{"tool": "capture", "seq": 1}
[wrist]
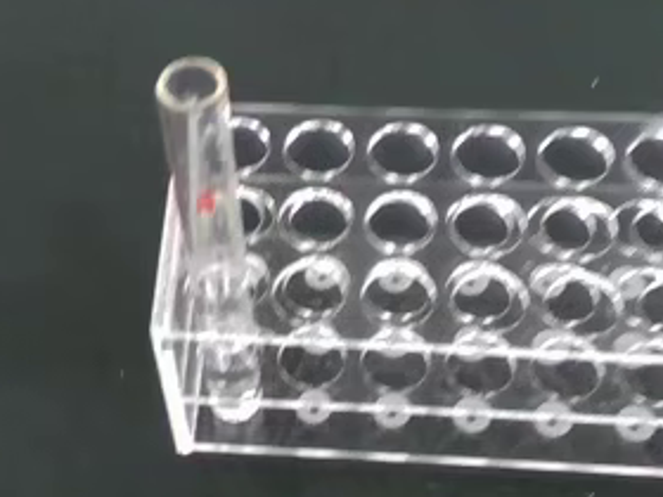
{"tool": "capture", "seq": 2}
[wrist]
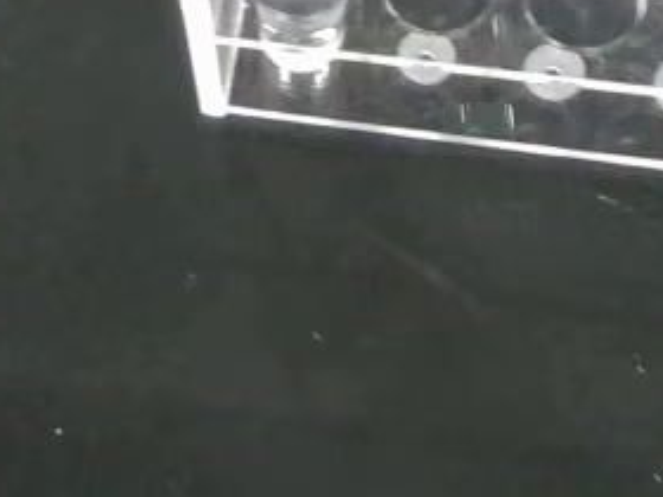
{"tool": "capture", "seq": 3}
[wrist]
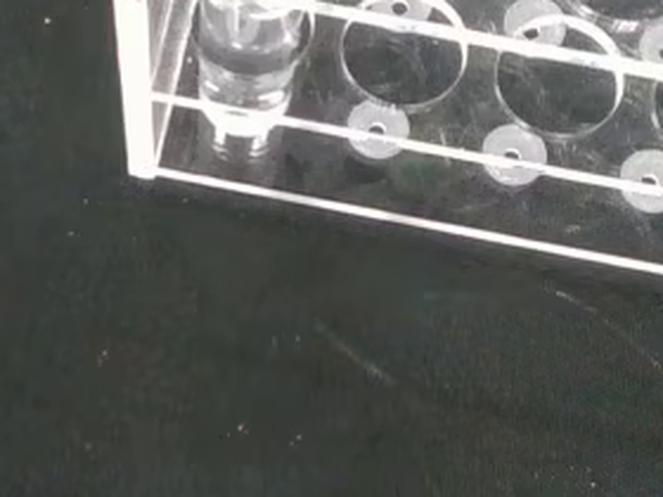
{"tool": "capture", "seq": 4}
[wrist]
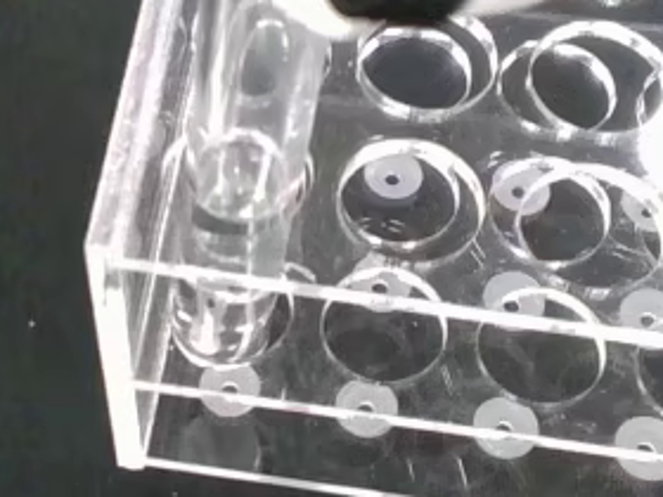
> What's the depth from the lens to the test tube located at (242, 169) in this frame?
About 20.2 cm.
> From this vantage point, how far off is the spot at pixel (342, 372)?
About 24.1 cm.
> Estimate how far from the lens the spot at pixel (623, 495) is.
About 25.2 cm.
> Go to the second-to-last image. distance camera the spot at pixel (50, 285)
About 24.3 cm.
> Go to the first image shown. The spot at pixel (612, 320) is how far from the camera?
About 41.7 cm.
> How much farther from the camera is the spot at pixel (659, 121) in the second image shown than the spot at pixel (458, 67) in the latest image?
5.7 cm.
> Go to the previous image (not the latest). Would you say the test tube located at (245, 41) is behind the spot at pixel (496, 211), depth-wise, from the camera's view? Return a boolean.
False
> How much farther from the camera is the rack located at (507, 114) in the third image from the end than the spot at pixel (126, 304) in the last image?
7.5 cm.
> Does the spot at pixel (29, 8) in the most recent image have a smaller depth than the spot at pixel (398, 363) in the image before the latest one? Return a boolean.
False
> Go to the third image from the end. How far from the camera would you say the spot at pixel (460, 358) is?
About 26.6 cm.
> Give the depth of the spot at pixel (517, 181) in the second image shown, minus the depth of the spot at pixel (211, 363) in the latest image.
4.3 cm.
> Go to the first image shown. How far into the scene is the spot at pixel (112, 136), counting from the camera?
About 51.0 cm.
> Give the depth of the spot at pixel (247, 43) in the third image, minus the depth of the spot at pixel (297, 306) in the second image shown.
-5.1 cm.
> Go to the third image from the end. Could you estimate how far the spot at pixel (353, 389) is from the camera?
About 26.4 cm.
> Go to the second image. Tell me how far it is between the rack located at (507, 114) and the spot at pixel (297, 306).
About 5.5 cm.
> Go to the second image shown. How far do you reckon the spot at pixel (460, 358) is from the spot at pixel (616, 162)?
About 4.8 cm.
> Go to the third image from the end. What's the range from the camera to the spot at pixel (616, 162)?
About 27.8 cm.
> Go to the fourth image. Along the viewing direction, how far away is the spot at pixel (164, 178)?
About 20.2 cm.
